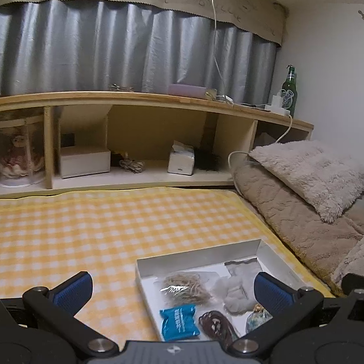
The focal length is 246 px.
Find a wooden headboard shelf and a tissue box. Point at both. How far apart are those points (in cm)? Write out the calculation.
Wooden headboard shelf: pixel (115, 173), depth ≈ 82.1 cm
Tissue box: pixel (180, 160), depth ≈ 86.3 cm
Difference in the image plane ≈ 23.3 cm
Depth difference = 86.3 - 82.1 = 4.2 cm
Total distance = √(difference in the image plane² + depth difference²) = √(23.3² + 4.2²) = 23.7 cm
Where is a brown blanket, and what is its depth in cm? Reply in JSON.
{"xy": [289, 218], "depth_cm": 65.4}
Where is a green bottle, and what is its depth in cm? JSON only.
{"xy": [289, 90], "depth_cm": 93.2}
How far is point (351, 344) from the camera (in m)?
0.050
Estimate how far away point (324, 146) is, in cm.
72.6
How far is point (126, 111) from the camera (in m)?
0.857
